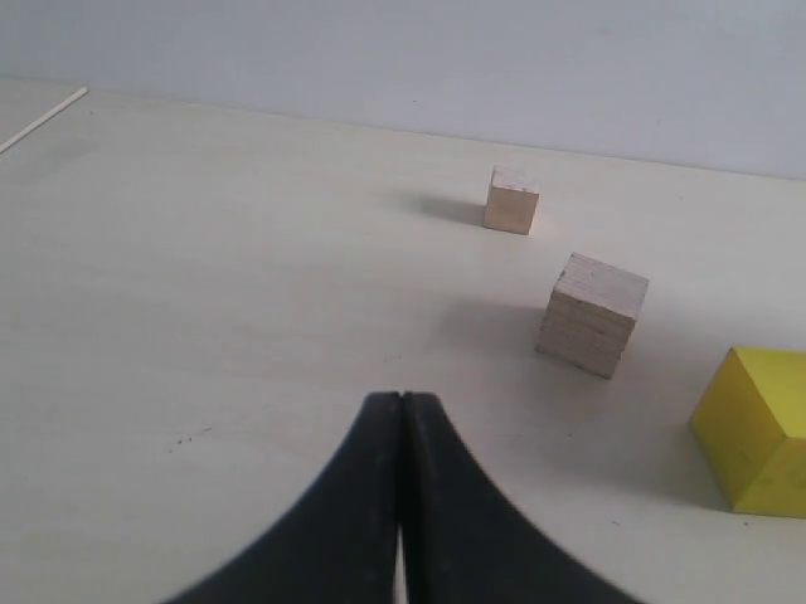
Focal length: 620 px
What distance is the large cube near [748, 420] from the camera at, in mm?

307

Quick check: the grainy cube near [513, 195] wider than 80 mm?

nope

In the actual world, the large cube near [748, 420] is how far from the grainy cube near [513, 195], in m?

0.25

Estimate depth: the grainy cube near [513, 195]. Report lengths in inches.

20

